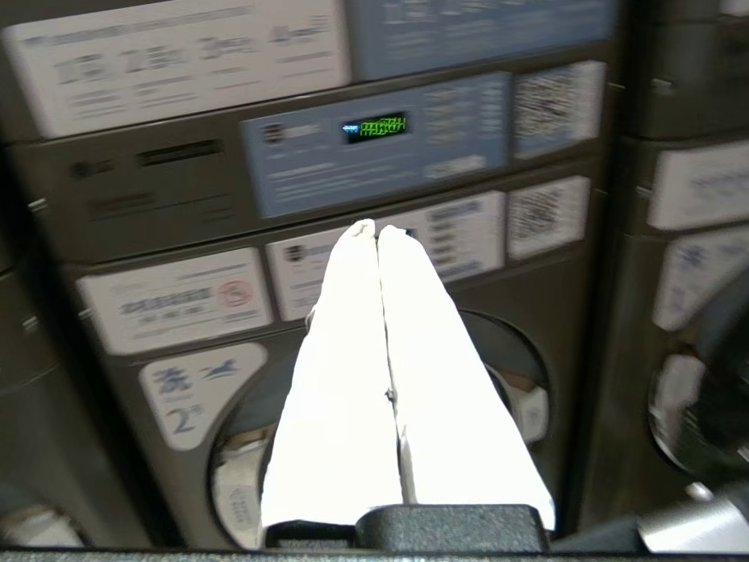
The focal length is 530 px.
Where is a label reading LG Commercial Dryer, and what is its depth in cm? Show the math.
Pixel: (121, 67)
Endpoints: (21, 83), (344, 32)
Span in the image = √((344 - 21)² + (83 - 32)²) = 327 px
True span ≈ 29.4 cm
Distance from the camera = focal length · true span / span in the image = 530 · 29.4 / 327 = 47.7 cm
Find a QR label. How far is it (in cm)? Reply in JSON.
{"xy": [551, 204], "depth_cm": 65.6}
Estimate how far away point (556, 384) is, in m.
0.825
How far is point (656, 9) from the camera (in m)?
0.589
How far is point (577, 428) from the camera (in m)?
0.939
